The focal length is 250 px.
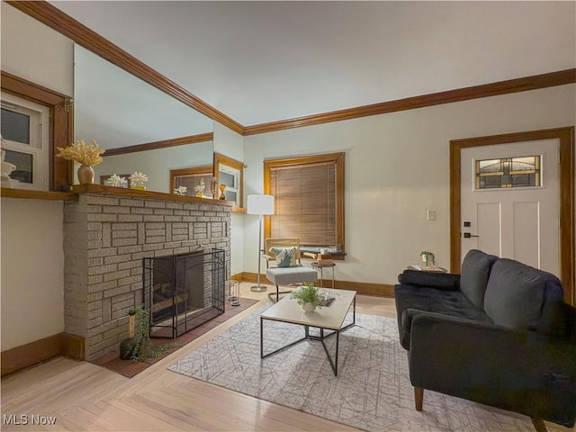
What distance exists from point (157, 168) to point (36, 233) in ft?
3.89

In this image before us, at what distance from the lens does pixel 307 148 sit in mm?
4219

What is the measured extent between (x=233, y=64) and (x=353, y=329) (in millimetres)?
3089

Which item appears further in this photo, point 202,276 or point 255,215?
point 255,215

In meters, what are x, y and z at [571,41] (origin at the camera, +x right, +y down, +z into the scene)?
(2.70, -1.66, 2.40)

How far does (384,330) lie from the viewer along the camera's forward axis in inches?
102

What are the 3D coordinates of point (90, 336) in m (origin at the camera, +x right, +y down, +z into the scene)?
(-1.60, 0.97, 2.04)

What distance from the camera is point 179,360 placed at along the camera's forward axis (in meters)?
2.07

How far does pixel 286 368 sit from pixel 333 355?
1.39ft

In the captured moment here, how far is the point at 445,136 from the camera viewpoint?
3461mm

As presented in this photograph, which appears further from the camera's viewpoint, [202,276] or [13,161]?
[202,276]

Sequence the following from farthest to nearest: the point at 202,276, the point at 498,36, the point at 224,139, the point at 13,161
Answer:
the point at 224,139, the point at 202,276, the point at 498,36, the point at 13,161

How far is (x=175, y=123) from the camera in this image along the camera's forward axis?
124 inches

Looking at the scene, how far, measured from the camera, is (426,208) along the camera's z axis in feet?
11.6

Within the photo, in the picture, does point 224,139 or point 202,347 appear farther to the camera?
point 224,139

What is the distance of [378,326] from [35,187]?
3.33 meters

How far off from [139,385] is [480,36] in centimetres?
401

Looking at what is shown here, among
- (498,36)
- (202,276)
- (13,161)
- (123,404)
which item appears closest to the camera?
(123,404)

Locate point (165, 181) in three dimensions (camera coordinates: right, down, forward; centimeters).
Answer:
(-141, -40, 289)

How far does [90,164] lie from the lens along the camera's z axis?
2.09 m

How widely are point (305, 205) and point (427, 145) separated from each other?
1992 mm

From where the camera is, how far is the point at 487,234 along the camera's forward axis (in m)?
3.28

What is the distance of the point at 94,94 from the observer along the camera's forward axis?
234 centimetres
